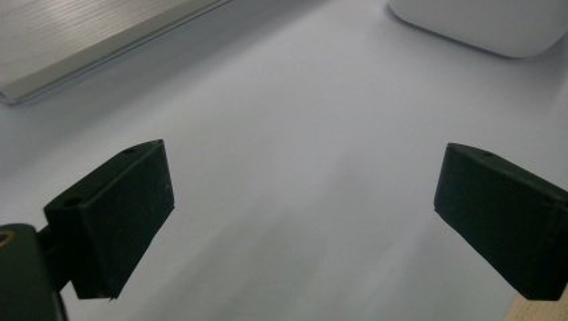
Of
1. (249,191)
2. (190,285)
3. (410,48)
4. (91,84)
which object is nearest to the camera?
(190,285)

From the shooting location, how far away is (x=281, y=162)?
0.16 m

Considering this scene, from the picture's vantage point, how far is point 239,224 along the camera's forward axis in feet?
0.45

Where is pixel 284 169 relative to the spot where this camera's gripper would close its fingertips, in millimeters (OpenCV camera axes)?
(-10, 3, 43)

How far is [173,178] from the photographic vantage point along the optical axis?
0.489 feet

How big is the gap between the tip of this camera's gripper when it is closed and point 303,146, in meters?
0.05

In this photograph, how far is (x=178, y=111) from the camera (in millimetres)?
171

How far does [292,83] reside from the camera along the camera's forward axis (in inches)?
7.33

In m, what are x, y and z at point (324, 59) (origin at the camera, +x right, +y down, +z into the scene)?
(0.028, -0.069, 0.199)

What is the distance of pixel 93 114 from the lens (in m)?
0.17

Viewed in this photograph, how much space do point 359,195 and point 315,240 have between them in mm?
33

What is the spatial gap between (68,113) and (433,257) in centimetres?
20.9

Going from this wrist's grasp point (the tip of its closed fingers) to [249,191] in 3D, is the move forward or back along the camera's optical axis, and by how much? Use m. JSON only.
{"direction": "forward", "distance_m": 0.035}

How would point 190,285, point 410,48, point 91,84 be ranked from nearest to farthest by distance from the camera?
point 190,285 → point 91,84 → point 410,48

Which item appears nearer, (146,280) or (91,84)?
(146,280)

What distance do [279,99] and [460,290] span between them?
0.14 m

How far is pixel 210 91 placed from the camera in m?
0.18

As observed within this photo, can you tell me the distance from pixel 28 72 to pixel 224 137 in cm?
11.7

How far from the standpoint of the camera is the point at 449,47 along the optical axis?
8.40 inches

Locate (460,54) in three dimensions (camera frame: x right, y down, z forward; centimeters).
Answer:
(12.8, -7.8, 21.0)

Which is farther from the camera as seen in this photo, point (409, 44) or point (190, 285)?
point (409, 44)

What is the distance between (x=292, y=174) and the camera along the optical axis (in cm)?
15.3

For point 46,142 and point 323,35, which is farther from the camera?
point 323,35

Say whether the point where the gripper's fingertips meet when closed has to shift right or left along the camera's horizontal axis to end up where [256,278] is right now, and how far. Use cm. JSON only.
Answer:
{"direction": "left", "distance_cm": 2.2}

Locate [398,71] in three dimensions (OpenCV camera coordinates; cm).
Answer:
(7.8, -6.1, 19.7)

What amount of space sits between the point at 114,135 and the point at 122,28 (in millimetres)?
75

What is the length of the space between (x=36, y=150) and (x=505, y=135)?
0.27m
